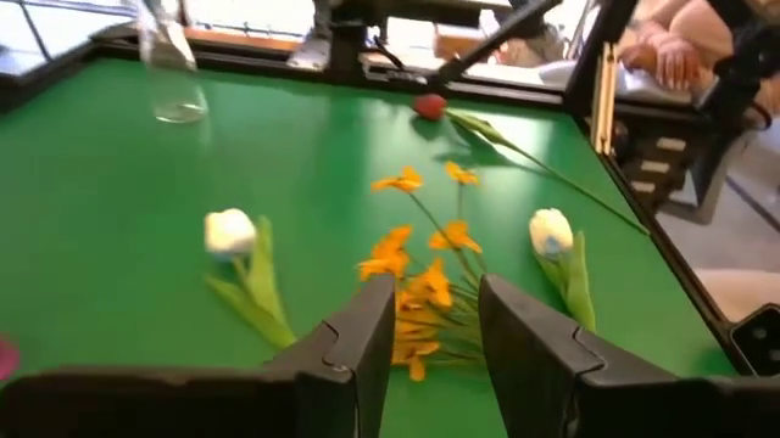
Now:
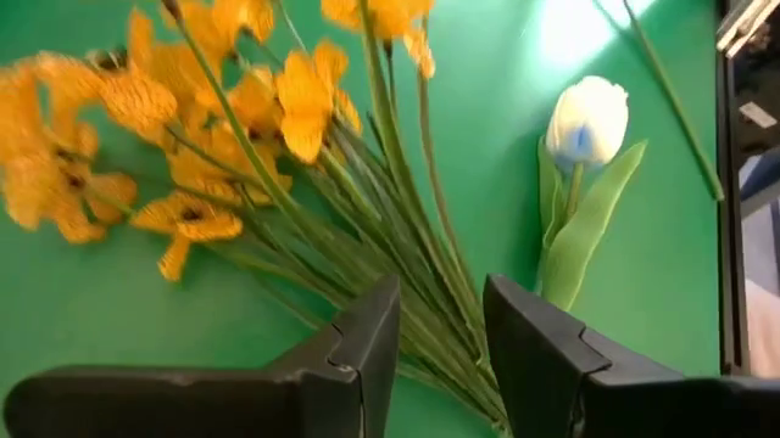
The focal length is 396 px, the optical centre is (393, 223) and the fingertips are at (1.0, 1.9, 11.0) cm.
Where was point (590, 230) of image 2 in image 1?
[581, 283]
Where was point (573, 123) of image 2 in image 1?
[543, 236]
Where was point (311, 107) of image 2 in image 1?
[439, 288]
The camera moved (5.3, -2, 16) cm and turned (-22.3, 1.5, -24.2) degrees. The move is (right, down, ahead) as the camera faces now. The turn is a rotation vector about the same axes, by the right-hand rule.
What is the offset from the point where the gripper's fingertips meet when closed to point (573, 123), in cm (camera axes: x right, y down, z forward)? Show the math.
Match in image 1: (543, 236)
Lens distortion: small
Without the rotation = (543, 236) rotated by (22.3, -1.5, 24.2) degrees = (550, 143)
Shift in x = 550 - 573 = -23 px
Pixels from centre = 550 - 393 = 157 px
Depth = (focal length × move right - pixels from centre × move ahead) / shift = (396 × 5.3 - 157 × 16) / (-23) = (2098.8 - 2512) / (-23) = -413.2 / (-23) = 18.0 cm
Right of the camera = (x - centre x) × depth / focal length = (573 - 393) × 18.0 / 396 = 8.2 cm
Down from the camera = (y - centre y) × depth / focal length = (123 - 223) × 18.0 / 396 = -4.5 cm
Offset = (right, down, depth) - fingertips = (8.2, -4.5, 18.0) - (1.0, 1.9, 11.0) = (7.2, -6.4, 7.0) cm
Between the fingers? no
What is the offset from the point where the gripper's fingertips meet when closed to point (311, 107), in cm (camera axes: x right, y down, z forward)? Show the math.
Match in image 1: (439, 288)
Lens distortion: small
Without the rotation = (439, 288) rotated by (22.3, -1.5, 24.2) degrees = (431, 148)
Shift in x = 431 - 311 = 120 px
Pixels from centre = 431 - 393 = 38 px
Depth = (focal length × move right - pixels from centre × move ahead) / shift = (396 × 5.3 - 38 × 16) / 120 = (2098.8 - 608) / 120 = 1490.8 / 120 = 12.4 cm
Right of the camera = (x - centre x) × depth / focal length = (311 - 393) × 12.4 / 396 = -2.6 cm
Down from the camera = (y - centre y) × depth / focal length = (107 - 223) × 12.4 / 396 = -3.6 cm
Offset = (right, down, depth) - fingertips = (-2.6, -3.6, 12.4) - (1.0, 1.9, 11.0) = (-3.6, -5.5, 1.4) cm
Between the fingers? no
